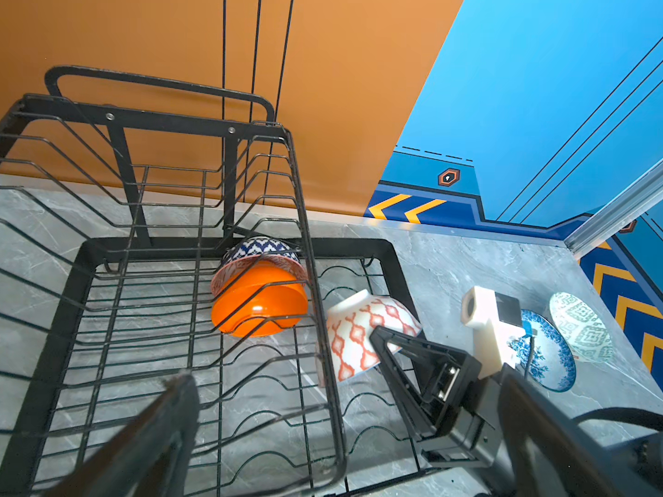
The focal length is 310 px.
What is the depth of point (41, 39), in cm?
35.5
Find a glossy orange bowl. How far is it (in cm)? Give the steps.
Position in the image: (280, 300)
Edge pixels: (216, 327), (298, 281)
Apparent span = sqrt((298 - 216)^2 + (327 - 281)^2) = 94 px
Physical span: about 10.7 cm
Distance = focal length * physical span / apparent span = 310 * 10.7 / 94 = 35.3 cm
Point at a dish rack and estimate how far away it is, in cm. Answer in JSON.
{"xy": [62, 369], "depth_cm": 31.6}
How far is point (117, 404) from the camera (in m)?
0.333
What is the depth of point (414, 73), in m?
0.443
